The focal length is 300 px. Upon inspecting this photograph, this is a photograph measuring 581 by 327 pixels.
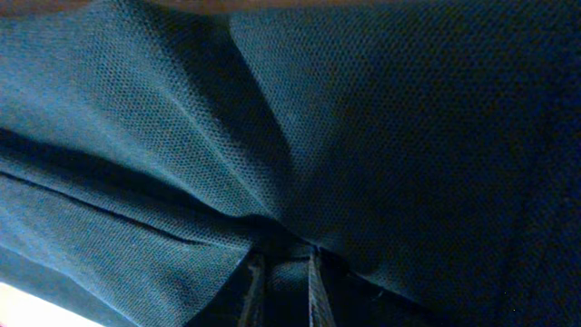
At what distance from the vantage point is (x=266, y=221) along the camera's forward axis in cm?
9.4

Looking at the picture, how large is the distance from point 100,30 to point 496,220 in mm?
118

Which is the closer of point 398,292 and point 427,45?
point 427,45

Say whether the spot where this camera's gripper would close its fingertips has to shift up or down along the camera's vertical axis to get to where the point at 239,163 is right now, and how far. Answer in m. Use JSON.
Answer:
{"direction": "up", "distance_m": 0.034}

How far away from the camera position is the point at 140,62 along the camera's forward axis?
0.083 meters

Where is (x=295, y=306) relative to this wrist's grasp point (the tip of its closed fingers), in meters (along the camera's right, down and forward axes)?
(0.003, 0.014, 0.004)

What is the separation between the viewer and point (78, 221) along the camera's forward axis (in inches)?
4.73

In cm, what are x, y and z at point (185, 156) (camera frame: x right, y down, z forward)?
(-3.2, -0.2, 9.3)

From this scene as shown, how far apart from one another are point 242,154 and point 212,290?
57mm

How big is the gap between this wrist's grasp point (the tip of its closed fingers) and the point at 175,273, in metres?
0.046

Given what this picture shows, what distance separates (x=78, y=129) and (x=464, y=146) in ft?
0.417

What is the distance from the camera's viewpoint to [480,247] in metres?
0.073

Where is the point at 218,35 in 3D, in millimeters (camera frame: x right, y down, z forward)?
(-19, -34, 79)

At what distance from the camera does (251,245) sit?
9.4 centimetres

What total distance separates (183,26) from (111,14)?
0.073 ft

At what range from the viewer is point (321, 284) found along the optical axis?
0.069 meters

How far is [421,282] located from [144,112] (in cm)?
9.5

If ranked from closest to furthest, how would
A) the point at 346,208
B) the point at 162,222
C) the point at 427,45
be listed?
the point at 427,45
the point at 346,208
the point at 162,222

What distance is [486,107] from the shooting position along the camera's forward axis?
0.061 meters

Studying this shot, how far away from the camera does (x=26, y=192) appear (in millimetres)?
127

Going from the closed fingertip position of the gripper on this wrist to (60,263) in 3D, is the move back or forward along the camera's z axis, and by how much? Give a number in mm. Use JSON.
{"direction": "forward", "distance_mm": 44}

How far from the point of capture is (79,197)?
0.385ft

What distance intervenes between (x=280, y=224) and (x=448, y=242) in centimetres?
4.7

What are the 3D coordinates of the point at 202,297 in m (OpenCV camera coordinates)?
(-0.032, 0.051, 0.111)

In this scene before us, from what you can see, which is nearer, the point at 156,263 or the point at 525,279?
the point at 525,279

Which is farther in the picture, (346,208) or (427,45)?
(346,208)

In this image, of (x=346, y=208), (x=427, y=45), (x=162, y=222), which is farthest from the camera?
(x=162, y=222)
